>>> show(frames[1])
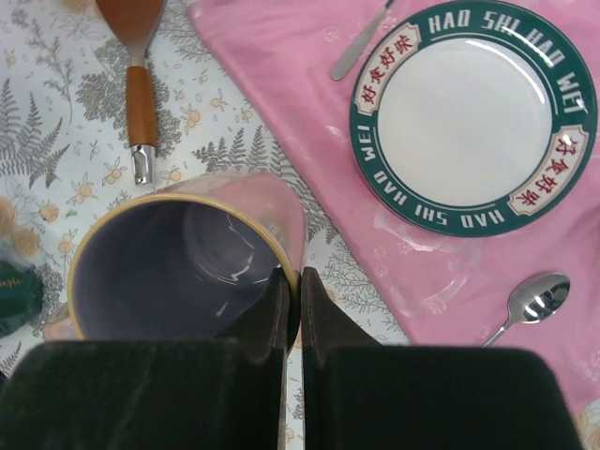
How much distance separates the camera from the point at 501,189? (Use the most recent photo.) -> Looks like 31.6 centimetres.
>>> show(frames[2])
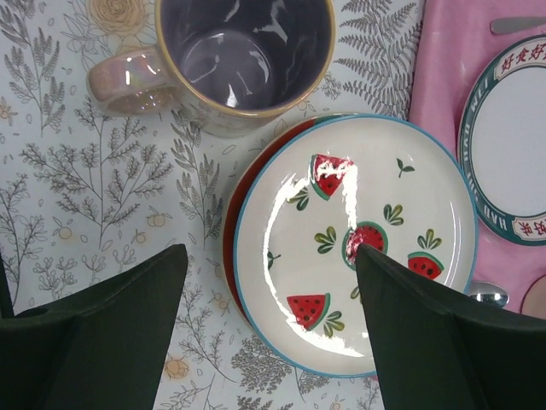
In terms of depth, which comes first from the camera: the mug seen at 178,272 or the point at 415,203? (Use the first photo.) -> The mug seen at 178,272 is closer to the camera.
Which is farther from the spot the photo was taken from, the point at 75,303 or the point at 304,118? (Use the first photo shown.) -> Looks like the point at 304,118.
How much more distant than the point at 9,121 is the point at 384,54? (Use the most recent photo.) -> Something like 5.9 centimetres.
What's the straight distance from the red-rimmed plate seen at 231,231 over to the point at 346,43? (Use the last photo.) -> Somewhere around 18.8 centimetres.
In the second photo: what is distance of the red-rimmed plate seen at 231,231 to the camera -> Approximately 25.3 centimetres.
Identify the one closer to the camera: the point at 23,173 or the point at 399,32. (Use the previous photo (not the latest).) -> Looks like the point at 399,32.
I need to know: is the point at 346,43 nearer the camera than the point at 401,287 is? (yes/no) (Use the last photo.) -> no
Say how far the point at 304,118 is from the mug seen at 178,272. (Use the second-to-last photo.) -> Just about 19.6 centimetres.
